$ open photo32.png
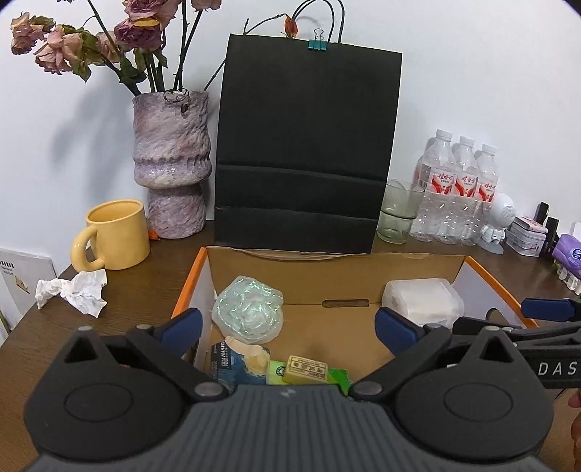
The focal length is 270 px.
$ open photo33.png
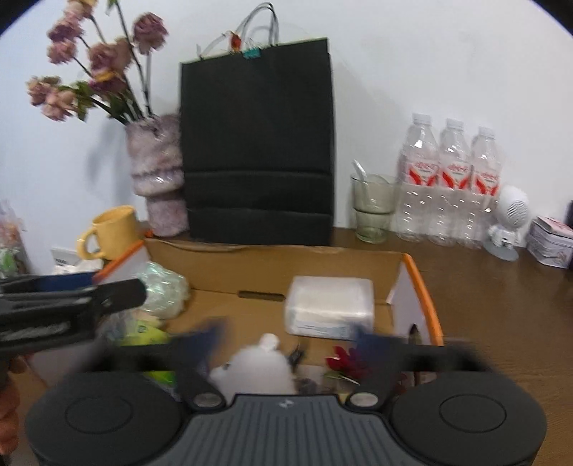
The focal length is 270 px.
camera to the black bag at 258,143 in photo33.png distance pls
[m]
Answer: Close to 0.367 m.
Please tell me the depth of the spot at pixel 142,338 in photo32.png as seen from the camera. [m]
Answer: Its depth is about 0.080 m.
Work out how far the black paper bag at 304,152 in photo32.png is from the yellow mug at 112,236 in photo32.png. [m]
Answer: I'd say 0.290 m.
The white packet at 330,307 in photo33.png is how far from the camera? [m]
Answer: 0.245 m from the camera.
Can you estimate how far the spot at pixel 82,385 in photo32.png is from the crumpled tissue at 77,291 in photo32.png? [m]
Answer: It's about 0.296 m.
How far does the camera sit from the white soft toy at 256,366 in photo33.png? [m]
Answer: It's roughly 0.175 m from the lens.
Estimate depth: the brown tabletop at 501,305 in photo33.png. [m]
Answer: 0.276 m.
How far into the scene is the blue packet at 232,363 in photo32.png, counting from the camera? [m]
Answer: Somewhere near 0.196 m.
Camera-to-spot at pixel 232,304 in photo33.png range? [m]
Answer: 0.312 m from the camera.
